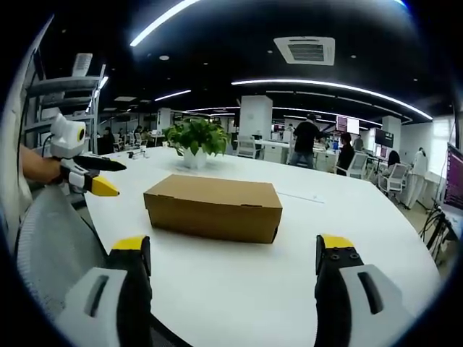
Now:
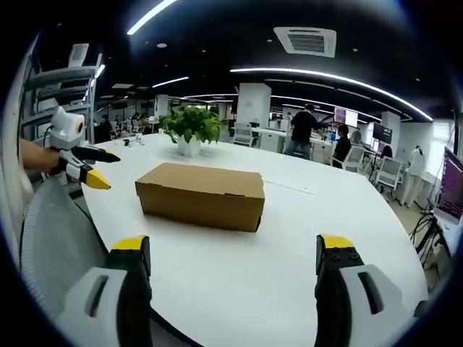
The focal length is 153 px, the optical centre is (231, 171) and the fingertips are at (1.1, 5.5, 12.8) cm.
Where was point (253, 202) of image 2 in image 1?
[270, 212]
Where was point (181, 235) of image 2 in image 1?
[193, 249]
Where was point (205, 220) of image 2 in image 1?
[218, 233]
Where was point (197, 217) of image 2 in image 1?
[210, 230]
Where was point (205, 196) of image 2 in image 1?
[220, 207]
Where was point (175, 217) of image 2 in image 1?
[186, 230]
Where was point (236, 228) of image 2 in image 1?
[252, 239]
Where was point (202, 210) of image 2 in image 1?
[216, 223]
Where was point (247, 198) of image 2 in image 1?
[265, 208]
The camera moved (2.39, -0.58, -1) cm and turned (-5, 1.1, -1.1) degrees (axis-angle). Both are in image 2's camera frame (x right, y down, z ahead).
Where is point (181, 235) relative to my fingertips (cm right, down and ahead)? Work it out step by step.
Same point in image 1: (193, 249)
Lens distortion: too large to triangulate
Depth ≈ 29.3 cm
Right of the camera ≈ -10.8 cm
Down from the camera ≈ 13.8 cm
Offset = (right, down, depth) - fingertips = (-10.8, 13.8, 29.3) - (1.1, 5.5, 12.8) = (-11.9, 8.3, 16.5) cm
If I closed now, would that point be between the fingertips? no
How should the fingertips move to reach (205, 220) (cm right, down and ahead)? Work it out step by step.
Same point in image 1: (218, 233)
Lens distortion: small
Without the rotation = (218, 233) rotated by (5, -1.1, 1.1) degrees = (214, 218)
Parallax in x = 214 - 205 = 9 px, too small to triangulate
Depth ≈ 32.7 cm
Right of the camera ≈ -5.9 cm
Down from the camera ≈ 11.2 cm
Offset = (right, down, depth) - fingertips = (-5.9, 11.2, 32.7) - (1.1, 5.5, 12.8) = (-7.0, 5.7, 19.9) cm
If I closed now, would that point be between the fingertips? no
